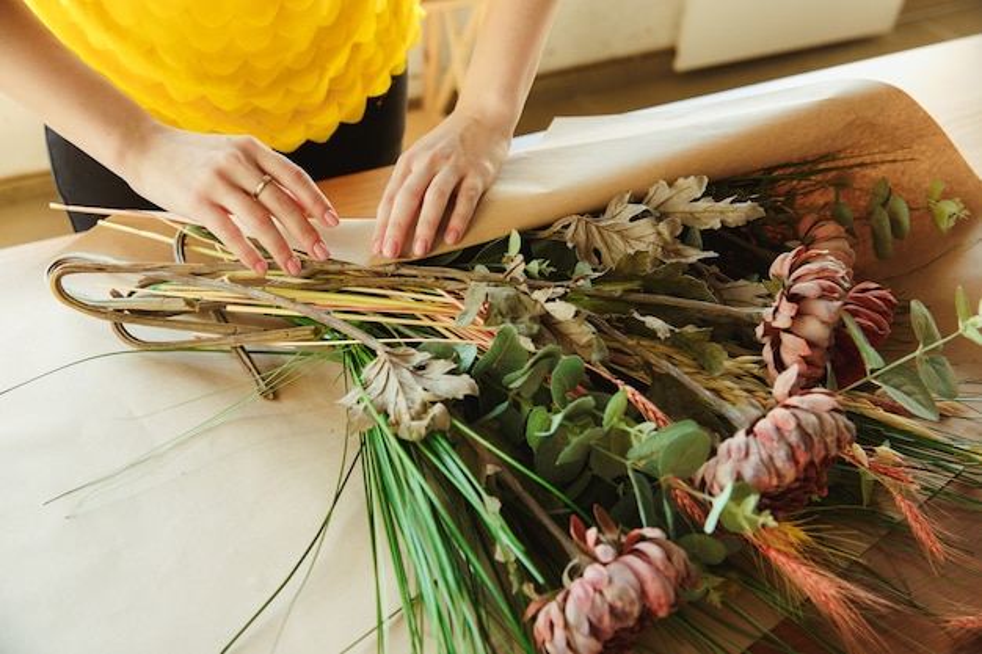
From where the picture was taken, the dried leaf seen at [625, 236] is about 100 cm away.
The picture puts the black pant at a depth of 132 cm.
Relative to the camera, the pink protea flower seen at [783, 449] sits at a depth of 79 cm.
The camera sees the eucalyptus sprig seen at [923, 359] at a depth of 89 cm.
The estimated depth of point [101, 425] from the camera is 103 cm.
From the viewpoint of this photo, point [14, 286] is 115 cm away.
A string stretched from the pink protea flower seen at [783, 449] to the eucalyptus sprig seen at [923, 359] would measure 16 cm.
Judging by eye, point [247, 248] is 104 cm from the camera.
